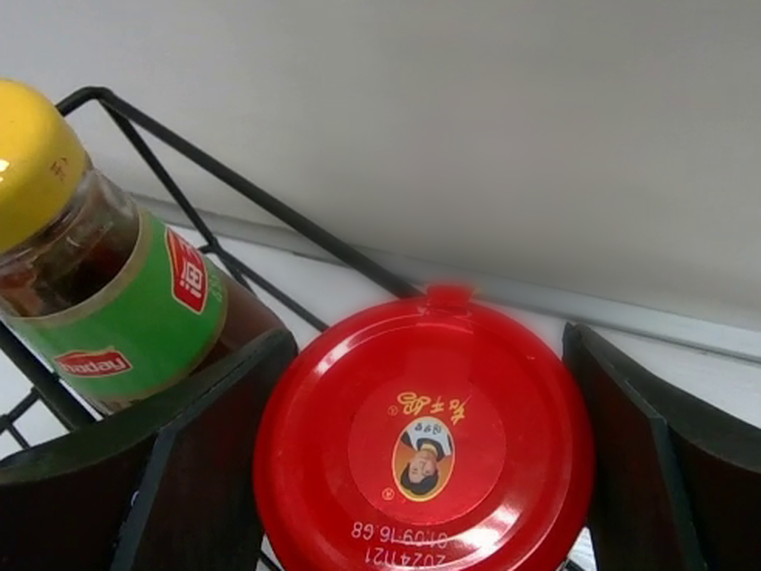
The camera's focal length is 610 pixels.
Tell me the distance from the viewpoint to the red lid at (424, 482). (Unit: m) 0.095 meters
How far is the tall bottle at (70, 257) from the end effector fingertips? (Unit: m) 0.078 meters
